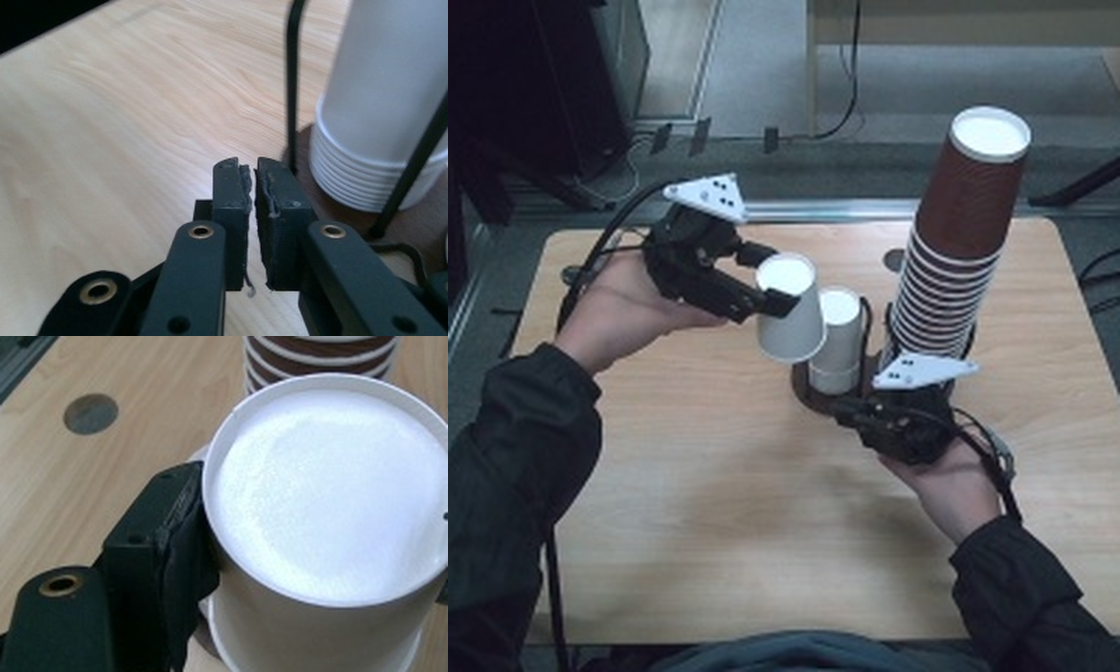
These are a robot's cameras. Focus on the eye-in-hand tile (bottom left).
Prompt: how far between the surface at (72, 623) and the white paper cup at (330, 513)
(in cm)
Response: 5.1cm

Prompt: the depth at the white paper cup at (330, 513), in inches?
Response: 3.6in

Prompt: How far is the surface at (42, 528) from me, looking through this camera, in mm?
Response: 392mm

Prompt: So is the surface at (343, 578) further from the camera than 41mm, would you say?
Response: Yep

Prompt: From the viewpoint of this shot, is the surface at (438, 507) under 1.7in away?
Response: Nope

